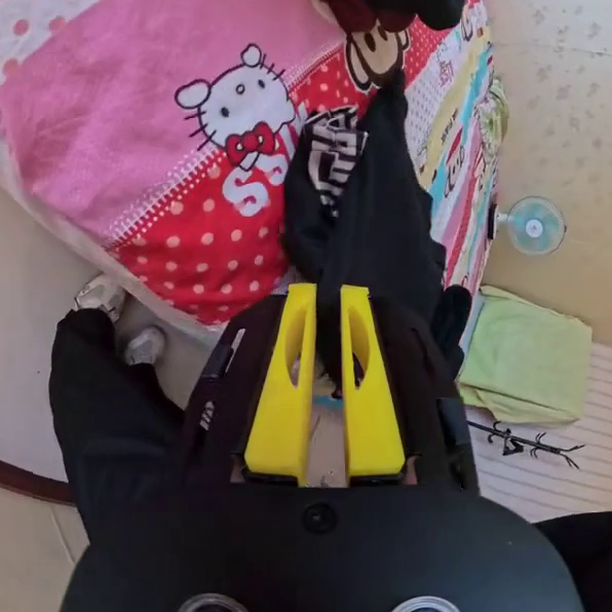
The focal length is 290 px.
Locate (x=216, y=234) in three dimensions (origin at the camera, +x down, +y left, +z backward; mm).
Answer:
(-44, 56, -173)

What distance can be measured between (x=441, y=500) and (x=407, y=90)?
0.445m

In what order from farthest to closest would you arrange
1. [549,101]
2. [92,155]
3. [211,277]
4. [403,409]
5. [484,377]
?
[484,377] > [549,101] > [211,277] > [92,155] > [403,409]

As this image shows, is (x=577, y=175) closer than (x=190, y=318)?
No

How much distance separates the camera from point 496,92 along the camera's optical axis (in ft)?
2.840

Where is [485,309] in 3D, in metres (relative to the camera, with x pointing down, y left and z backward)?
(0.041, -1.416, -2.028)

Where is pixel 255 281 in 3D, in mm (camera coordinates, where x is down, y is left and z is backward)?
(-17, 37, -209)

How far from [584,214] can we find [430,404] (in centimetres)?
195.1

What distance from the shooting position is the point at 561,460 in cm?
157.1

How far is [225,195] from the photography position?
0.554 feet

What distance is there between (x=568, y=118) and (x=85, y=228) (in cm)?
173.9

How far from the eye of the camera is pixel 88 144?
0.106 m

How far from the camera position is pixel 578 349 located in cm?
162.6

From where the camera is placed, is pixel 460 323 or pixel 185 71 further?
pixel 460 323

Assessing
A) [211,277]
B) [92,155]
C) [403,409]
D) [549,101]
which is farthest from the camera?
[549,101]

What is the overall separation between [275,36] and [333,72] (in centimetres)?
7.5

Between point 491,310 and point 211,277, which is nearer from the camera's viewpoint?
point 211,277

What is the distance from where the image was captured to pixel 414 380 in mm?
79

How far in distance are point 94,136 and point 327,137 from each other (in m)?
0.155

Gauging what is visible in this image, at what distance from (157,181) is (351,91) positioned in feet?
0.692

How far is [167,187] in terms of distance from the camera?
143 millimetres

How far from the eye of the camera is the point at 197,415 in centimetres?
7.3

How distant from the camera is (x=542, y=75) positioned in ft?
2.482
